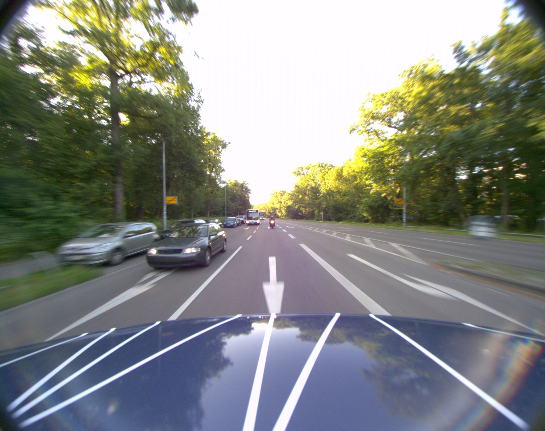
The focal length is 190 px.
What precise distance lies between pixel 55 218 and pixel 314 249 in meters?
11.5

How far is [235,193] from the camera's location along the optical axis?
58.1 meters

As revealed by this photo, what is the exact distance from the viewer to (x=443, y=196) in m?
20.5

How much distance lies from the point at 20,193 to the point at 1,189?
22.3 inches

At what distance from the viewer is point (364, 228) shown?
858 inches

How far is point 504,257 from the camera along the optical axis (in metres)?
6.87

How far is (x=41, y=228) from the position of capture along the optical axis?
25.2ft

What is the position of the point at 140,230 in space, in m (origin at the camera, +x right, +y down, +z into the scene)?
(-5.80, 0.57, 8.32)

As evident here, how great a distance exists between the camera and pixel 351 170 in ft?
134

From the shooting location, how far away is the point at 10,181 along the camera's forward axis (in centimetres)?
849

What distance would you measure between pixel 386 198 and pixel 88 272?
3194 cm

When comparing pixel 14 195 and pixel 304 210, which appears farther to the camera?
pixel 304 210

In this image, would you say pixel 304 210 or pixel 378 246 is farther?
pixel 304 210

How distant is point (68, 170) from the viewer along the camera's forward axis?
13.5 metres

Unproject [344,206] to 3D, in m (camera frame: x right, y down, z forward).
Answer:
(14.88, -2.39, 39.95)

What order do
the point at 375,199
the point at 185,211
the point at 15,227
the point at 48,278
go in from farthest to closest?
1. the point at 185,211
2. the point at 375,199
3. the point at 15,227
4. the point at 48,278

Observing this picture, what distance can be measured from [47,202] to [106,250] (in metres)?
4.88

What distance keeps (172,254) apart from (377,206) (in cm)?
2878

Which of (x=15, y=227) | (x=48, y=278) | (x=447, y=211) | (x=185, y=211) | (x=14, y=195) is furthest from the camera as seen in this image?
(x=185, y=211)

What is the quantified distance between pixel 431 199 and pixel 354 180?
18142mm

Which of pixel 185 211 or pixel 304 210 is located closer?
pixel 185 211

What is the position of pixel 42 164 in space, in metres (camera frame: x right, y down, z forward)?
(-13.85, -3.18, 11.50)

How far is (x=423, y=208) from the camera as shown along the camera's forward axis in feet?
71.6
